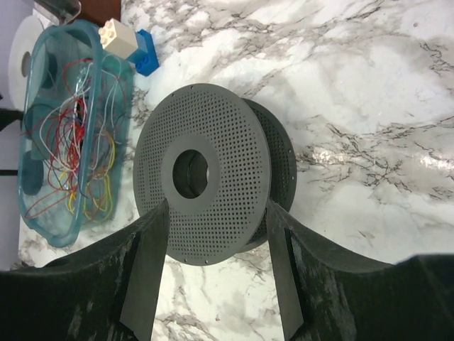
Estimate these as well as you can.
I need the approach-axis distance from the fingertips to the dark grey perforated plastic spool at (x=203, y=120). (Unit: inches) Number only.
6.2
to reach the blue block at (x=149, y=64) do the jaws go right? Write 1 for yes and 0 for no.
0
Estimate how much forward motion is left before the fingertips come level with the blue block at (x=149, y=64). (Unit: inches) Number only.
12.8
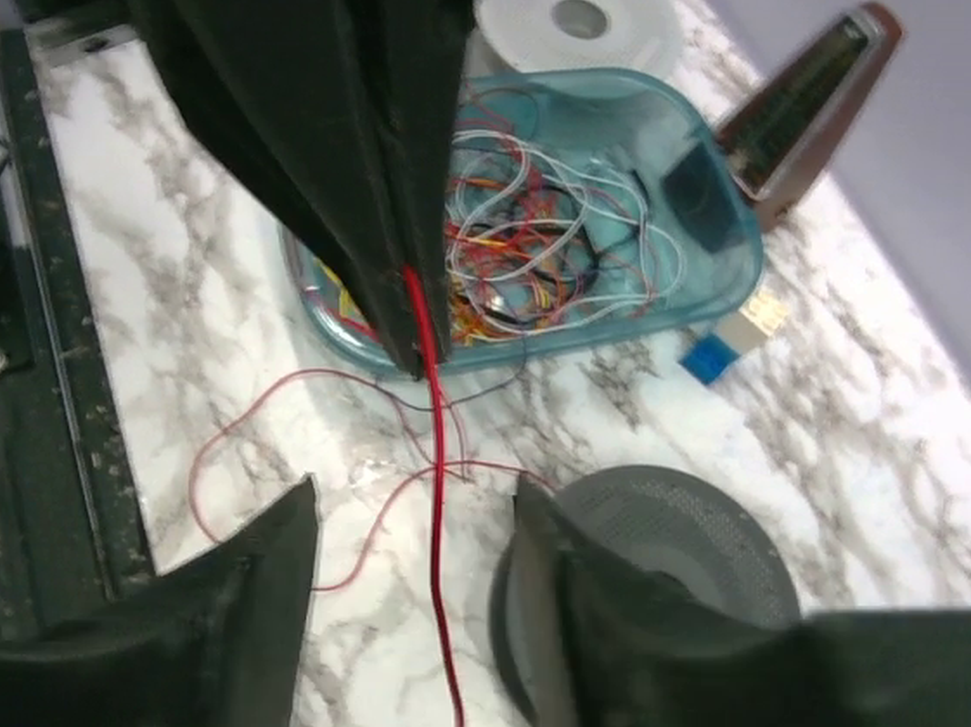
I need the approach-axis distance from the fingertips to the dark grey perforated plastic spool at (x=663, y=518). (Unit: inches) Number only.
6.2
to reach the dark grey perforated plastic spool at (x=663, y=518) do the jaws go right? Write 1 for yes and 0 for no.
1
